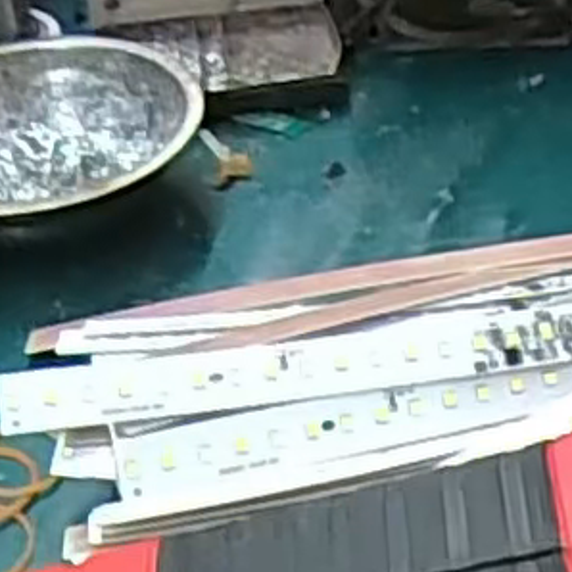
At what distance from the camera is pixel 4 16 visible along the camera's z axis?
59.2cm

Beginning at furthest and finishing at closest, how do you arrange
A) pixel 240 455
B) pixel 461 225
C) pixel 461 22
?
pixel 461 22 > pixel 461 225 > pixel 240 455

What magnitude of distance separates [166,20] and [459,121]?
15.3 cm

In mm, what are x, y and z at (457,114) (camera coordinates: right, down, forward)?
(74, -74, 532)

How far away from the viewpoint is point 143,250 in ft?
1.51

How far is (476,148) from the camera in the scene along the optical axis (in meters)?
0.50

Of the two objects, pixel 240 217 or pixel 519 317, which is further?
pixel 240 217

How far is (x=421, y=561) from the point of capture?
12.1 cm

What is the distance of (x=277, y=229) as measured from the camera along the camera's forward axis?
46.8cm

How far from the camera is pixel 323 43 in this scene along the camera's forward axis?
1.852 feet

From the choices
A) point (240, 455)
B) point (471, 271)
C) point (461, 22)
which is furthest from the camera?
point (461, 22)

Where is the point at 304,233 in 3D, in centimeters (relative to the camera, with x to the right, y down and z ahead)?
(0.7, -2.0, 46.7)

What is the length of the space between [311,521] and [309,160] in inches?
15.17

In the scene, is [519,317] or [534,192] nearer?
[519,317]

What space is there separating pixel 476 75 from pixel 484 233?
0.14m

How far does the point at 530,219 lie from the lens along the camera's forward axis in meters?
0.47

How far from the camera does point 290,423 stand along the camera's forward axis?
0.34m

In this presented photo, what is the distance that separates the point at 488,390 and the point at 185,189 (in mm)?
188

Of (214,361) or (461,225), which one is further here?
(461,225)

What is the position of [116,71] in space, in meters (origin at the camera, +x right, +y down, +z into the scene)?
(-0.072, -0.090, 0.519)

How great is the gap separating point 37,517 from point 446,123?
0.847ft

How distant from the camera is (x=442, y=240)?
454 millimetres

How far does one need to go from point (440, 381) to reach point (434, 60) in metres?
0.27
